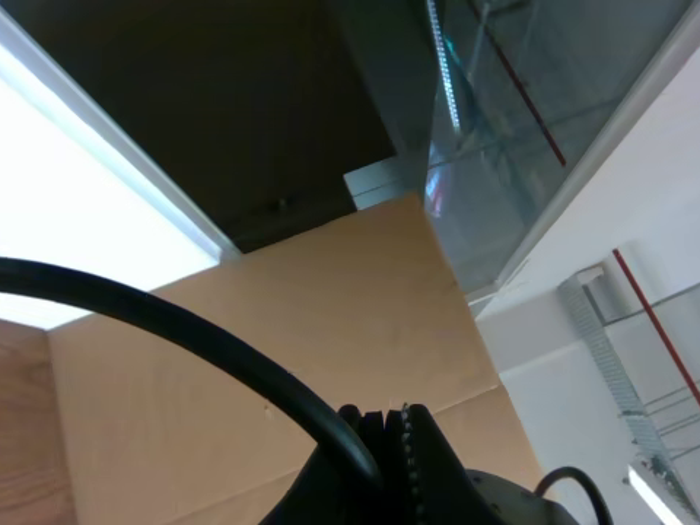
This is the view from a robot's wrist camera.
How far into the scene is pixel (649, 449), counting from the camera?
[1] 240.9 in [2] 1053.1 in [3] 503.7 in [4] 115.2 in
[4]
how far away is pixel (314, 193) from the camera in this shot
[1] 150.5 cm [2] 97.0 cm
[2]
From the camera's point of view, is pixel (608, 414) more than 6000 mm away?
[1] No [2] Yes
[1]
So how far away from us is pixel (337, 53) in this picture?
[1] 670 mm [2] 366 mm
[1]
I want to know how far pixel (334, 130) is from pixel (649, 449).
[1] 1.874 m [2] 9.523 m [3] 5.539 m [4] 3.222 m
[4]
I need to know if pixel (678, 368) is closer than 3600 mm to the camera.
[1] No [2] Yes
[2]
